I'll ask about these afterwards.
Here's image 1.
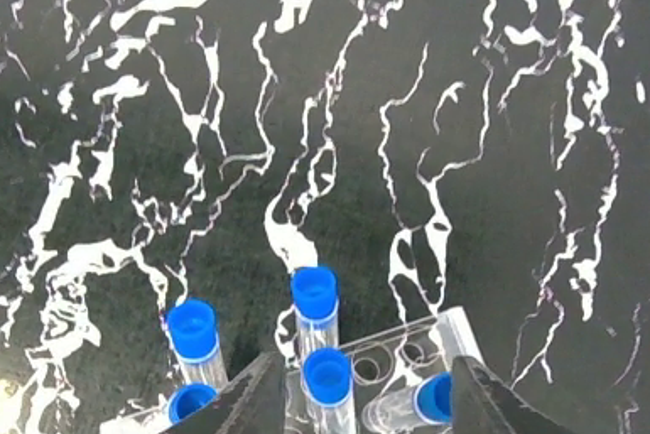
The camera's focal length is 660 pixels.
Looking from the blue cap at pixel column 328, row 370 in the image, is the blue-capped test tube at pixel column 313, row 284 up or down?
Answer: Up
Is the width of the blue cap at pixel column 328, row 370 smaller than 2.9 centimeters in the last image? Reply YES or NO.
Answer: YES
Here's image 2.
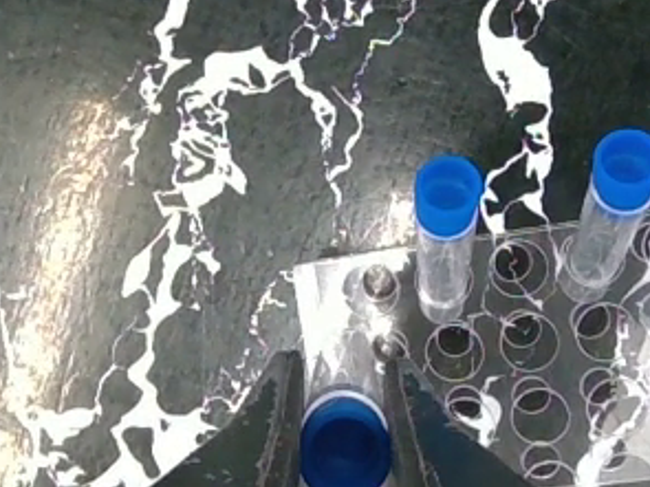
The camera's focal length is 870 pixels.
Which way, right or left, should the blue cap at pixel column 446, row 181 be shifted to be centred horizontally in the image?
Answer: Left
